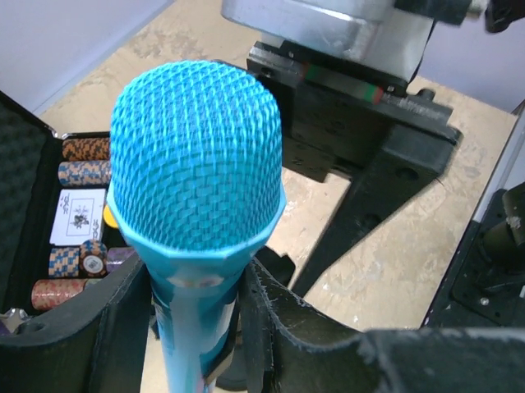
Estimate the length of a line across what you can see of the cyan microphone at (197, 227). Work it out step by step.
Real span ≈ 3.8 cm
Edge pixels: (119, 227), (274, 227)
Span in the image = 274 − 119 = 155 px
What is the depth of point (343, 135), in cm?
15.2
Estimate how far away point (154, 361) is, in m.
0.055
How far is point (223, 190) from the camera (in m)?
0.076
